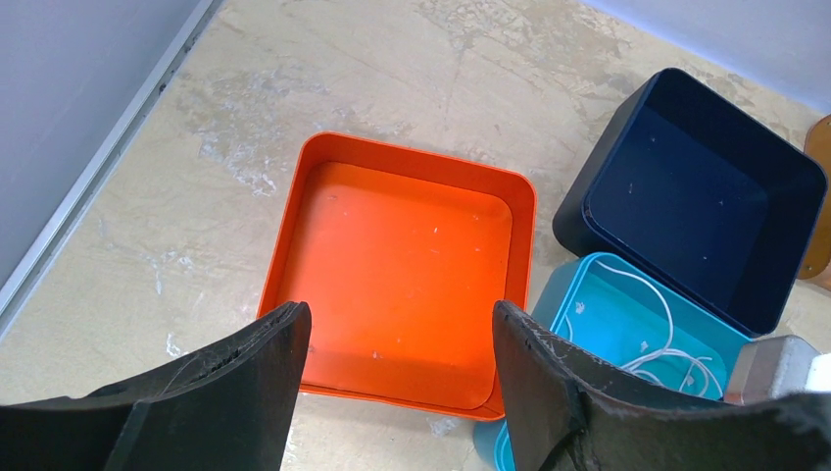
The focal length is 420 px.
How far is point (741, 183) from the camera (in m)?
0.427
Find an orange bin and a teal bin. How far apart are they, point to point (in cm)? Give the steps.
Orange bin: at (402, 250), depth ~ 35.8 cm
Teal bin: at (598, 306), depth ~ 37.2 cm
Gap across the image ~ 18.0 cm
Depth gap = 37.2 - 35.8 = 1.4 cm
Straight-line distance = sqrt(gap across the image**2 + depth gap**2) = sqrt(18.0**2 + 1.4**2) = 18.1 cm
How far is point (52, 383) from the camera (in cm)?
29.8
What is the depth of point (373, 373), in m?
0.331
